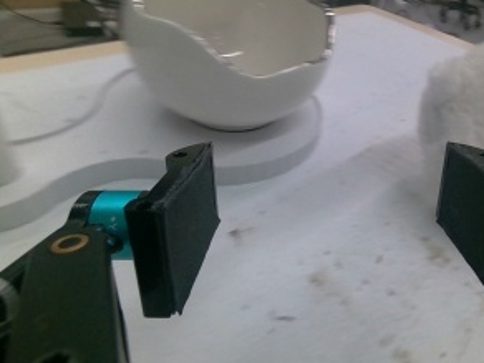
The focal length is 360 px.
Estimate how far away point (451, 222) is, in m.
0.103
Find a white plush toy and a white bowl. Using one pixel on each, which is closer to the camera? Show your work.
White plush toy: pixel (483, 111), depth ≈ 23.3 cm
White bowl: pixel (227, 29), depth ≈ 29.1 cm
Depths: 23.3 < 29.1
Answer: white plush toy
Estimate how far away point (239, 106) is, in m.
0.215
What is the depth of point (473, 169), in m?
0.091
